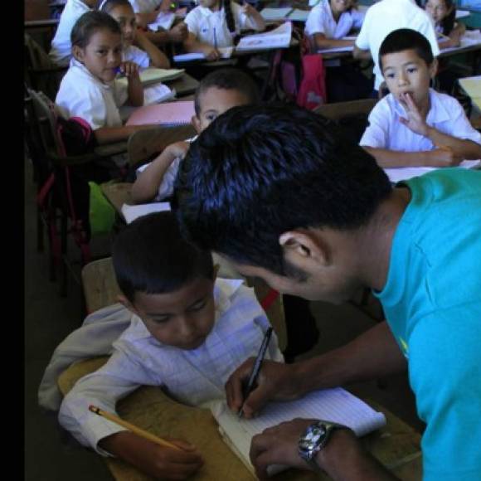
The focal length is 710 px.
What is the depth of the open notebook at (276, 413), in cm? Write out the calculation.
Edges: (226, 443), (361, 399)
Real size parallel to the image plane ≈ 24.2 cm
Apparent size = sqrt((361 - 226)^2 + (443 - 399)^2) = 142 px
Depth = focal length * real size / apparent size = 710 * 24.2 / 142 = 121.0 cm
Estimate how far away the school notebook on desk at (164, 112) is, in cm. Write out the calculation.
Edges: (129, 115), (194, 112)
Real size parallel to the image plane ≈ 28.7 cm
Apparent size = sqrt((194 - 129)^2 + (115 - 112)^2) = 65 px
Depth = focal length * real size / apparent size = 710 * 28.7 / 65 = 313.5 cm
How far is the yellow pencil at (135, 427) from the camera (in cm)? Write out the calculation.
Edges: (88, 406), (178, 450)
Real size parallel to the image plane ≈ 15.8 cm
Apparent size = sqrt((178 - 88)^2 + (450 - 406)^2) = 100 px
Depth = focal length * real size / apparent size = 710 * 15.8 / 100 = 112.2 cm
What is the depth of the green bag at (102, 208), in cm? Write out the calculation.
Edges: (95, 182), (95, 235)
Real size parallel to the image plane ≈ 18.6 cm
Apparent size = 235 - 182 = 53 px
Depth = focal length * real size / apparent size = 710 * 18.6 / 53 = 249.2 cm
